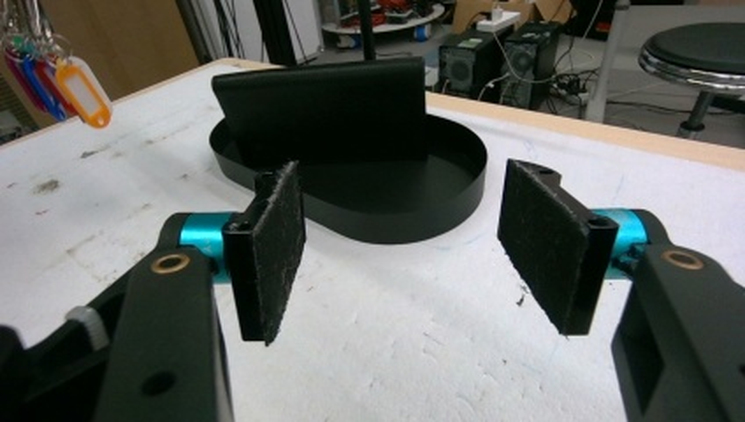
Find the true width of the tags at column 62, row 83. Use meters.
0.024 m
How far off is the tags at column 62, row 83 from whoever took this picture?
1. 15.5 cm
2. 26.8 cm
2
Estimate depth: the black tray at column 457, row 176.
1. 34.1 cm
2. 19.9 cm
1
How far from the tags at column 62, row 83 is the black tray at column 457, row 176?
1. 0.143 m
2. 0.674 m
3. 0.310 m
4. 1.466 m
3
